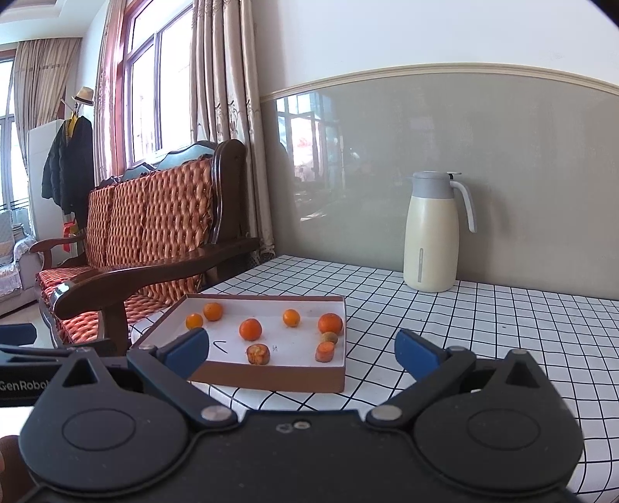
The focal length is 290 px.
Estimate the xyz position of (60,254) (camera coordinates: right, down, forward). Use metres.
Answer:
(-2.166, -0.077, 1.883)

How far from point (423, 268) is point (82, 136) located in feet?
8.48

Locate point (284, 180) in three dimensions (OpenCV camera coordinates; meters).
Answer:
(-0.065, -0.276, 0.945)

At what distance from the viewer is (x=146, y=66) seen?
4.722 ft

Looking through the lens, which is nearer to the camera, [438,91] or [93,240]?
[438,91]

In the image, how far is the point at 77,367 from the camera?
63mm

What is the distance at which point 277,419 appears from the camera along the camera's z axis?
55 mm

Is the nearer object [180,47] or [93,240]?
[180,47]

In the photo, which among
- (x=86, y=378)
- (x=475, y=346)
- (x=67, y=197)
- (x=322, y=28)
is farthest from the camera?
(x=67, y=197)

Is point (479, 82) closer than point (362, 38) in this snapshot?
Yes

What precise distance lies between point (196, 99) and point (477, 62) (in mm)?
975

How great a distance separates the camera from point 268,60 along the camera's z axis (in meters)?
0.86

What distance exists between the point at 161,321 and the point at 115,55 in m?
2.32

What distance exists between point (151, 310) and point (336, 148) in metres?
0.84

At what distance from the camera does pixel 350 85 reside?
28.44 inches

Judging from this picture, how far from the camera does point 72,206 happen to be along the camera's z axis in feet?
5.73

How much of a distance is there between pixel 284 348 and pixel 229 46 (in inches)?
39.58

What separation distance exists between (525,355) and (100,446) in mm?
118

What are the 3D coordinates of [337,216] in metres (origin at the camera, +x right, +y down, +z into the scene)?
(0.102, -0.142, 0.872)

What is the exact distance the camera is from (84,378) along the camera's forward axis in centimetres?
6.5

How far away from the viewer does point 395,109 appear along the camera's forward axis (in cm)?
67.7

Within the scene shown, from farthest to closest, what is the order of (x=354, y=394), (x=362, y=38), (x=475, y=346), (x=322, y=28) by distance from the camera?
1. (x=322, y=28)
2. (x=362, y=38)
3. (x=475, y=346)
4. (x=354, y=394)

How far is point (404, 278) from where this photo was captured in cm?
68.5
